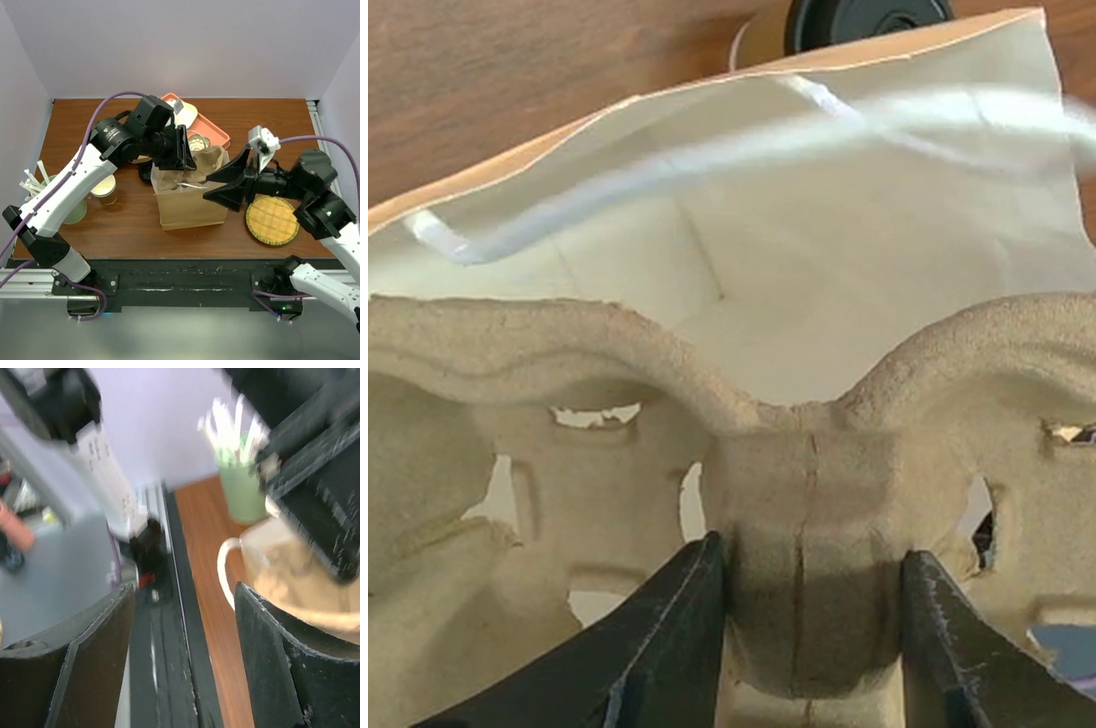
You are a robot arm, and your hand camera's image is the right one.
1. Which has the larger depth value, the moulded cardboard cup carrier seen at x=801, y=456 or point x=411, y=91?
point x=411, y=91
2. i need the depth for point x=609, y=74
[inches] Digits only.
16.5
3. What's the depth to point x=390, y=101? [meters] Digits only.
0.384
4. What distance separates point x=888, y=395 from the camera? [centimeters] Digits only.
12.8
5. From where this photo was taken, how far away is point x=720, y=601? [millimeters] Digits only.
133
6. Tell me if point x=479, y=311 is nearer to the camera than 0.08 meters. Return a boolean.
False
